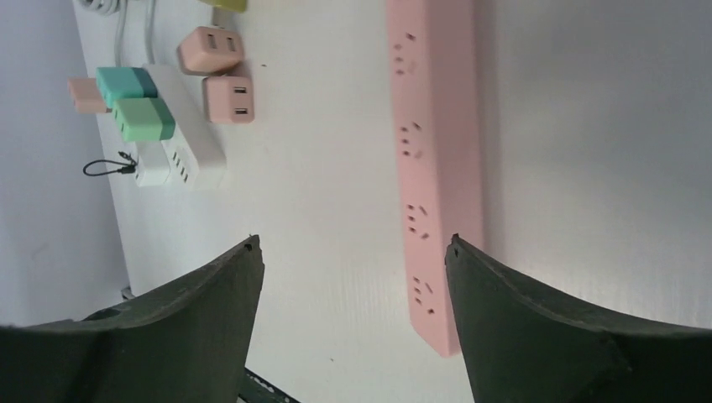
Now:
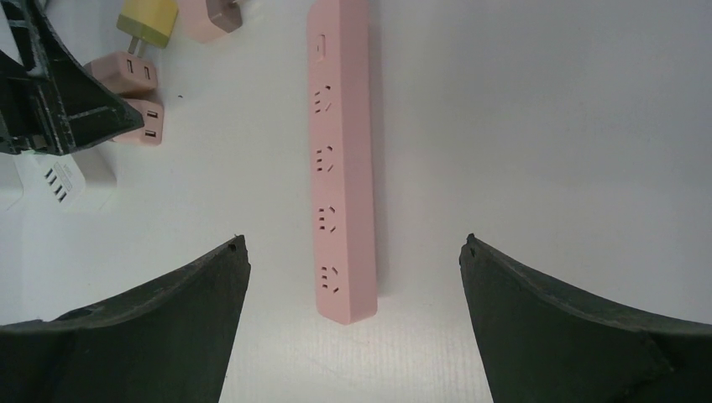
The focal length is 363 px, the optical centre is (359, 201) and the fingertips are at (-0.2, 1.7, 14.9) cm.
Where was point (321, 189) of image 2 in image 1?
[409, 180]
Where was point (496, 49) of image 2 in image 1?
out of view
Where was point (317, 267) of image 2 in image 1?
[410, 275]
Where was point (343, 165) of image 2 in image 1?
[434, 150]
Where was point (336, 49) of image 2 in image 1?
out of view
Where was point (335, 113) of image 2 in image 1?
[422, 75]
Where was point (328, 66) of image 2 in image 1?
[408, 4]
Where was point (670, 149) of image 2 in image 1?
out of view
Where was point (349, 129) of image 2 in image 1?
[442, 96]
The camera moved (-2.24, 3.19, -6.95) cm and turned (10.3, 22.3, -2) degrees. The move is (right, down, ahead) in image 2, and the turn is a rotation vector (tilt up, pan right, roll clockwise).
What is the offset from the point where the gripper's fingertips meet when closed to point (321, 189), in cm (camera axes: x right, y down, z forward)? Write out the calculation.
Same point in image 1: (409, 180)
Lens distortion: small
Without the rotation = (409, 180) rotated by (-10.3, -22.3, 2) degrees = (264, 246)
Disparity in x = 264 - 321 = -57 px
Pixels from centre = 264 - 359 = -95 px
Depth = (focal length * move right - pixels from centre * move ahead) / disparity = (363 * (-2.24) - (-95) * (-6.95)) / (-57) = (-813.12 - 660.25) / (-57) = -1473.37 / (-57) = 25.8 cm
Right of the camera = (x - centre x) * depth / focal length = (321 - 359) * 25.8 / 363 = -2.7 cm
Down from the camera = (y - centre y) * depth / focal length = (189 - 201) * 25.8 / 363 = -0.9 cm
From the fingertips = (right, down, depth) - fingertips = (-2.7, -0.9, 25.8) - (-0.2, 1.7, 14.9) = (-2.5, -2.6, 10.9) cm
Would the fingertips close on that exact spot? no
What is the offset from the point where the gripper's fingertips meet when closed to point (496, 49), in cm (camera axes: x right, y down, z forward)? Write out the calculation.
Same point in image 1: out of view, so can't triangulate
Depth: about 24.6 cm
Right of the camera: about 9.4 cm
Down from the camera: about -10.4 cm
From the fingertips = (right, down, depth) - fingertips = (9.4, -10.4, 24.6) - (-0.2, 1.7, 14.9) = (9.6, -12.1, 9.7) cm
Would the fingertips close on that exact spot? no
